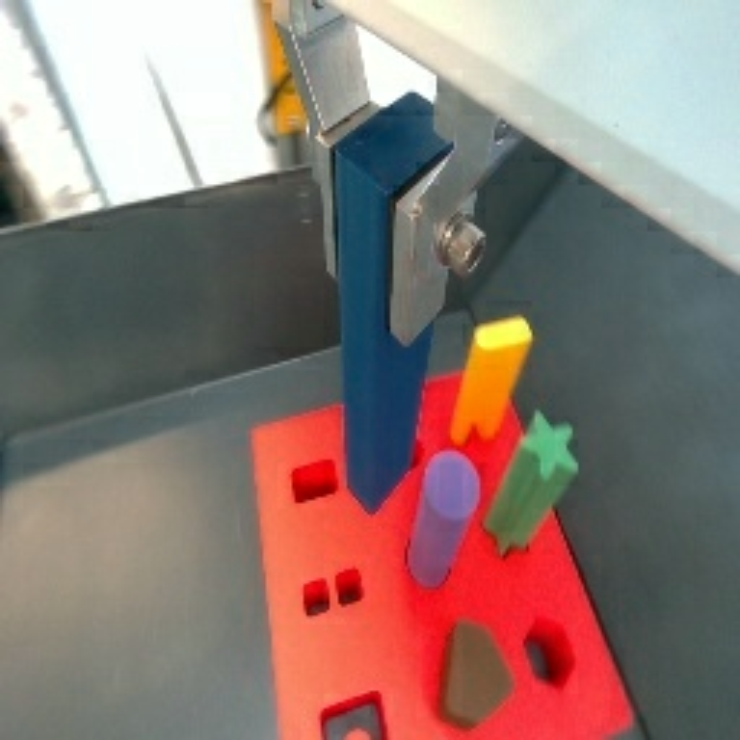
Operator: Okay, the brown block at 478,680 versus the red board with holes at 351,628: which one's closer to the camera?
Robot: brown block
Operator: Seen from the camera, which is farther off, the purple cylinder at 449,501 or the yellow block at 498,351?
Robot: yellow block
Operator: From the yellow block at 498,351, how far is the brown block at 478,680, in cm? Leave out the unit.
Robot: 15.7
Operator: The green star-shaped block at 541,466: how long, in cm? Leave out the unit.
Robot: 9.9
